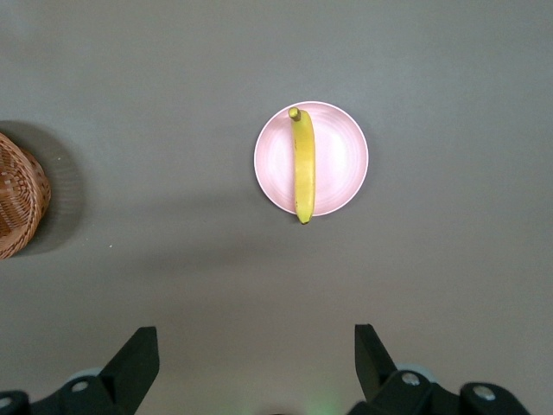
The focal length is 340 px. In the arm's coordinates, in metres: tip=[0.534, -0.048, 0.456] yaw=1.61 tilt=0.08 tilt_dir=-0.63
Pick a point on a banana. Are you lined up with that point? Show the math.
Banana: pixel (302, 125)
Going straight down, the gripper lands at: (281, 199)
Offset right in the image ≈ 0.036 m
Offset up in the image ≈ 0.123 m
Image right, in the arm's axes = (cos(yaw), sin(yaw)) = (cos(1.61), sin(1.61)) = (-0.039, 0.999)
Image up, in the arm's axes = (-sin(yaw), cos(yaw)) = (-0.999, -0.039)
Move = offset right × image right + offset up × image up = 0.036 × (-0.039, 0.999) + 0.123 × (-0.999, -0.039) = (-0.124, 0.031) m
New position = tip + move = (0.534, -0.048) + (-0.124, 0.031) = (0.410, -0.017) m
Distance to move = √((-0.124)² + 0.031²) = 0.128 m
Lined up (within 0.02 m)? 0.128 ≥ 0.02, so no
